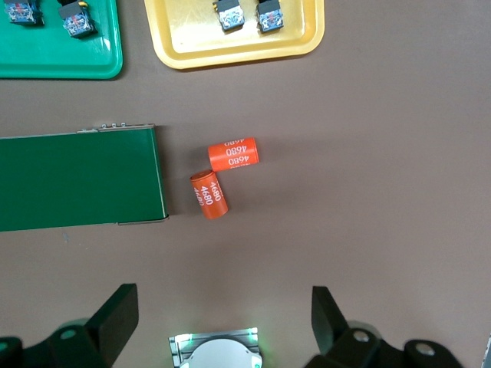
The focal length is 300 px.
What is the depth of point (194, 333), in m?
0.656
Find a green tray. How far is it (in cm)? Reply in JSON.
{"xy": [43, 51], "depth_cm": 46.5}
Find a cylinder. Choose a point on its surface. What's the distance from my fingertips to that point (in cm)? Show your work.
Where the fingertips would meet: at (227, 293), depth ≈ 16.4 cm
Cylinder: at (209, 192), depth ≈ 51.4 cm
Ahead = object depth - fingertip depth = 51.4 - 16.4 = 35.0 cm
Right of the fingertips ≈ -5.6 cm
Down from the fingertips ≈ -4.8 cm
Distance = √(ahead² + right² + down²) = √(35.0² + (-5.6)² + (-4.8)²) = 35.8 cm
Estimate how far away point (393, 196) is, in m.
0.580
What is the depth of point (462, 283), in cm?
65.8
